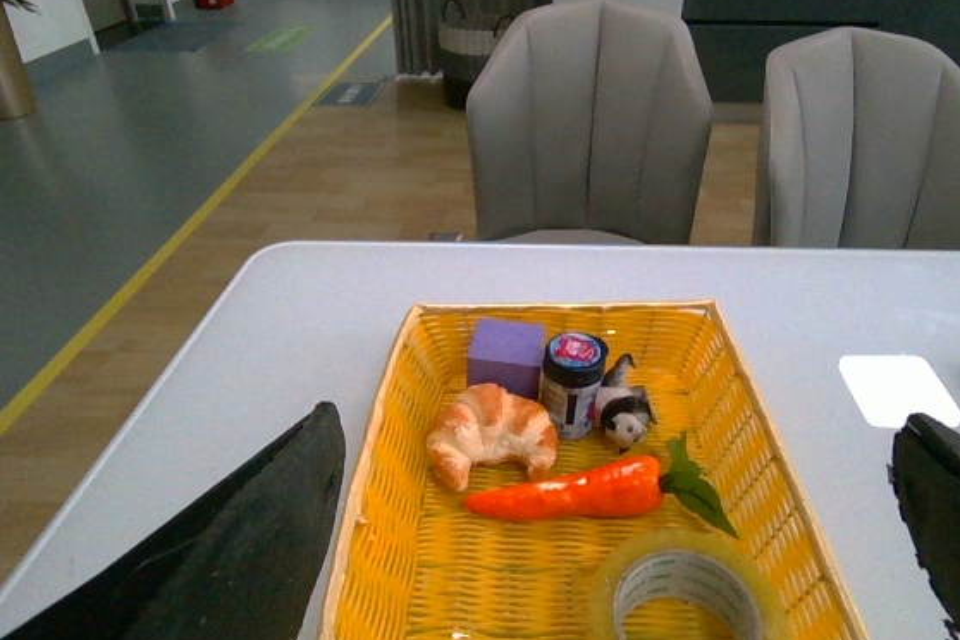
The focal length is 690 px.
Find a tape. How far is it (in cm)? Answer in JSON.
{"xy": [701, 570], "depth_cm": 41.0}
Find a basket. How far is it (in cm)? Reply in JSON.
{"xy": [449, 597], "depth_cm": 42.5}
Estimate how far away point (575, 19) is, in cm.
120.0
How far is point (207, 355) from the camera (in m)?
0.662
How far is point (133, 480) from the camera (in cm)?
52.6
